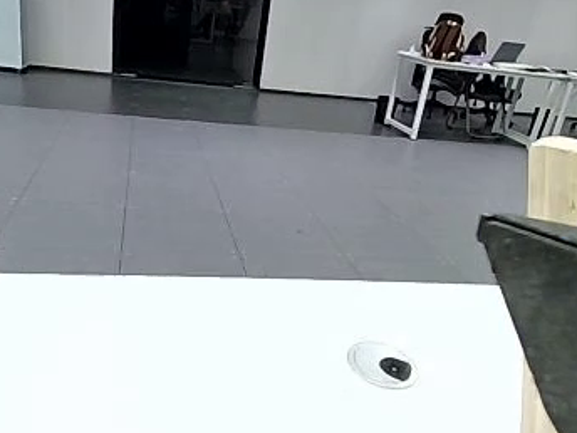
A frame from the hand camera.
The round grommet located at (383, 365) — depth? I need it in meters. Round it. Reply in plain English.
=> The round grommet located at (383, 365) appears at a camera distance of 0.46 m.
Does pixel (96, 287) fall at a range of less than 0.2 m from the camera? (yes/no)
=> No
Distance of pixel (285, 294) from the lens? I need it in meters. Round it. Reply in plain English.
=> The distance between the lens and pixel (285, 294) is 0.55 m.
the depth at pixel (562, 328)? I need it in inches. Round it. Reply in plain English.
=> The distance from the camera to pixel (562, 328) is 3 in.
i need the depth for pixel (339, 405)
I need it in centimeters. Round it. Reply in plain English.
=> The estimated depth of pixel (339, 405) from the camera is 40 cm.
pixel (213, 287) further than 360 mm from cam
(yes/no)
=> Yes
